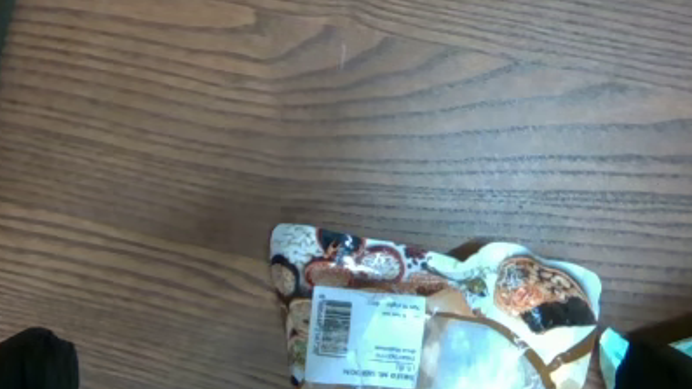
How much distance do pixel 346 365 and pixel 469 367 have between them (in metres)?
0.060

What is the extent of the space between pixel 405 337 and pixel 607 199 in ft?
0.392

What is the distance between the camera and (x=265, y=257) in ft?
0.913

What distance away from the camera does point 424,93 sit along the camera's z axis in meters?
0.276

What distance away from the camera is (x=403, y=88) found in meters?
0.276

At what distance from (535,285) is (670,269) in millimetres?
71

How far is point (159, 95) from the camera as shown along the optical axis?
28.1 cm

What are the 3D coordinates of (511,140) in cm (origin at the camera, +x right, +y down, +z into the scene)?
(8.0, -2.6, 27.4)

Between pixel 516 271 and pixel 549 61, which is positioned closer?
pixel 516 271

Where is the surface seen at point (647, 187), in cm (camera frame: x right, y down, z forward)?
(14.4, -0.4, 27.1)

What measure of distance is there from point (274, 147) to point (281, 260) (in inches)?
2.23

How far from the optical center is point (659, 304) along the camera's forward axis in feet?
0.889

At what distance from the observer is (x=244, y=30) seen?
0.279m

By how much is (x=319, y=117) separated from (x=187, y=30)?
3.18 inches

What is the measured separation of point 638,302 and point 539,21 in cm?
14.3

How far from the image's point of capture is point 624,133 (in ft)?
0.892

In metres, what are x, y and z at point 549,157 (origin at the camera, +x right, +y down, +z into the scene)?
(0.098, -0.018, 0.273)

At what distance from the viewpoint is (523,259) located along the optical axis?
0.254 metres

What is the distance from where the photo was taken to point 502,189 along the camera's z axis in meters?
0.274
